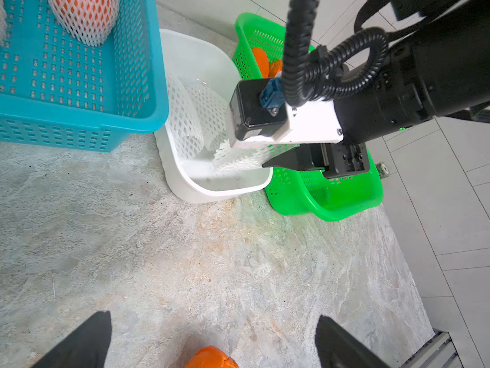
For the TCP to aim directly at the fruit near (212, 364), the required in-plane correction is 0.3 centimetres to the left and 14.4 centimetres down.
